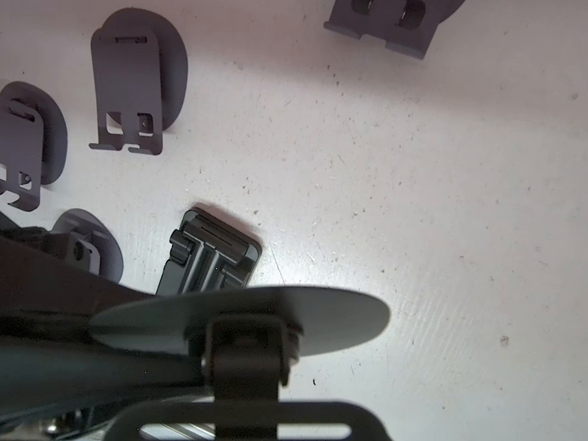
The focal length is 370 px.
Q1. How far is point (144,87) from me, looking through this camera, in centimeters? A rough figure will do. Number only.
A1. 27

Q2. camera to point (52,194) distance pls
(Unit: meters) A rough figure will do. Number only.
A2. 0.33

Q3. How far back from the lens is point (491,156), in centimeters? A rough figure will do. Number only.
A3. 25

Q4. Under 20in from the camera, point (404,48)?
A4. Yep

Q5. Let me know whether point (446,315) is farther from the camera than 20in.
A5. Nope

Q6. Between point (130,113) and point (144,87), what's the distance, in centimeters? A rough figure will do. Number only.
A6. 2

